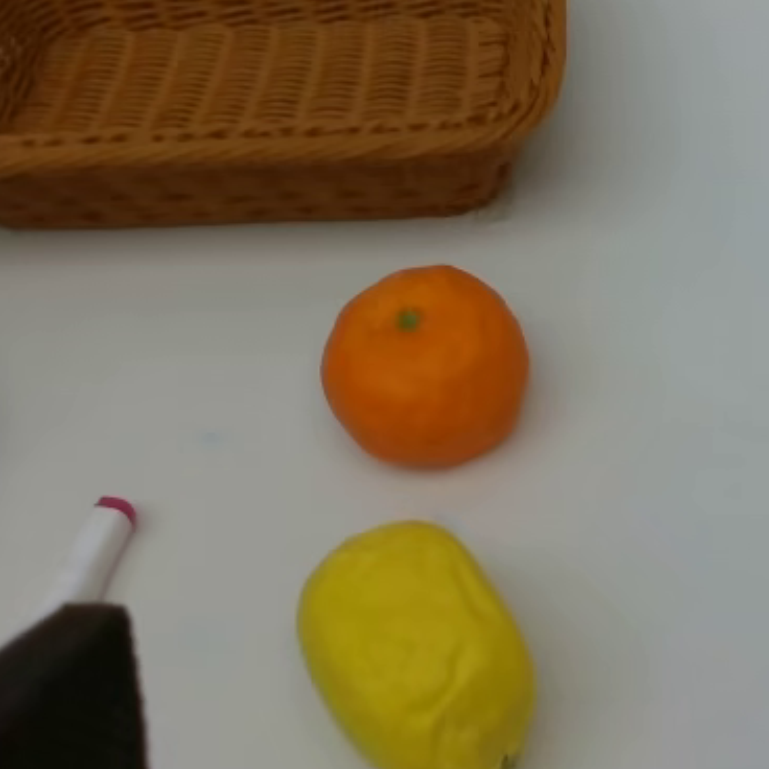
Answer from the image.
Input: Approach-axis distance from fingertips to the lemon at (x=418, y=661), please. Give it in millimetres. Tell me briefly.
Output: Along the tool axis, the lemon at (x=418, y=661) sits beyond the tool tip by 187 millimetres.
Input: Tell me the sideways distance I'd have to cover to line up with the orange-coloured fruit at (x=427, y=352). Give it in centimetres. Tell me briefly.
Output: Measured left/right from the fingertips, the orange-coloured fruit at (x=427, y=352) sits 5.2 centimetres to the left.
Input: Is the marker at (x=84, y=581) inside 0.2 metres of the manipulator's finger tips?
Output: no
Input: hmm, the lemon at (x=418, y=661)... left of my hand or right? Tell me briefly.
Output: From the hand's current position, the lemon at (x=418, y=661) is to the left.
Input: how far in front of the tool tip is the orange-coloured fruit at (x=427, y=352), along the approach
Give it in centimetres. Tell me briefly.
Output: The gripper's remaining advance to be level with the orange-coloured fruit at (x=427, y=352) is 28.6 centimetres.
